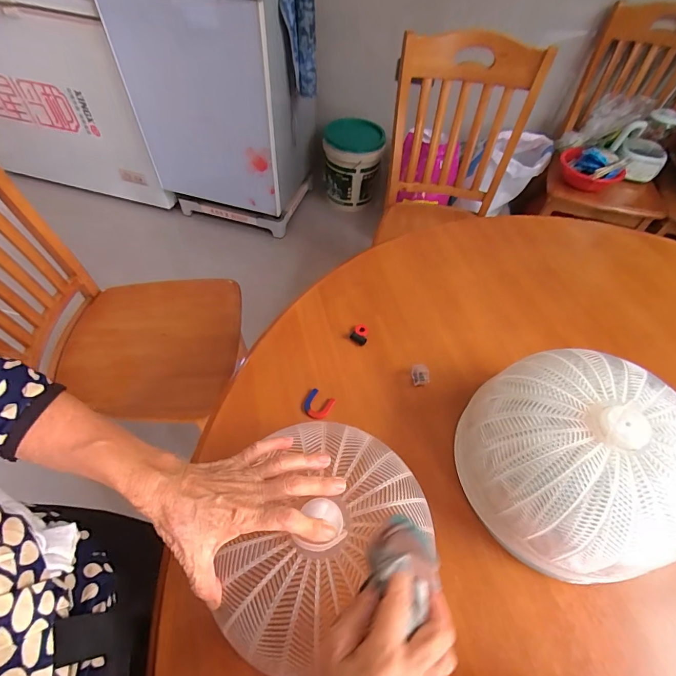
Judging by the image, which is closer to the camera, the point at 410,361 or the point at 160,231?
the point at 410,361

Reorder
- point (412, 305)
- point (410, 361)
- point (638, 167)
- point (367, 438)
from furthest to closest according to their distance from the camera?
point (638, 167), point (412, 305), point (410, 361), point (367, 438)

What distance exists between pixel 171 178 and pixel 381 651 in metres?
1.901

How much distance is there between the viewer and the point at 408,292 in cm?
65.5

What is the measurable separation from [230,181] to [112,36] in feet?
1.927

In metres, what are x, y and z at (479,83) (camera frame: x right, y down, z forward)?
(0.419, -0.751, 1.106)

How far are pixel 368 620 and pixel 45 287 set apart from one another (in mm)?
1003

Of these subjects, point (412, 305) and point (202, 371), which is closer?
point (412, 305)

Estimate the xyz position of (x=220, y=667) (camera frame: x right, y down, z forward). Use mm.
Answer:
(-117, 328, 380)

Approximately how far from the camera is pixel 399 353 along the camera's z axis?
589 millimetres

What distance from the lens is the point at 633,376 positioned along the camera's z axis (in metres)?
0.404

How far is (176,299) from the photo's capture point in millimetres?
1039

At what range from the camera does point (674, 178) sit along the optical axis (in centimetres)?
150.5

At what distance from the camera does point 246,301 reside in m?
2.037

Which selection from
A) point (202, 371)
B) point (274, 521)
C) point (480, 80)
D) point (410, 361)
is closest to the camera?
point (274, 521)

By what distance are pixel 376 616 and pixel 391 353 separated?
0.364 meters

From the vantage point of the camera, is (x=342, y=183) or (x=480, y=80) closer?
(x=480, y=80)

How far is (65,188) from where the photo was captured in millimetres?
1921

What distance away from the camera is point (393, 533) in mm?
324

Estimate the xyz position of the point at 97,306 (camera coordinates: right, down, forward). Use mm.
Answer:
(-639, -85, 1007)

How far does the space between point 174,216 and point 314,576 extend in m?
1.960

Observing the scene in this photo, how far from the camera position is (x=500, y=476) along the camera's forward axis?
1.292 ft

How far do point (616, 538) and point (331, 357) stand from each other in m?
0.378
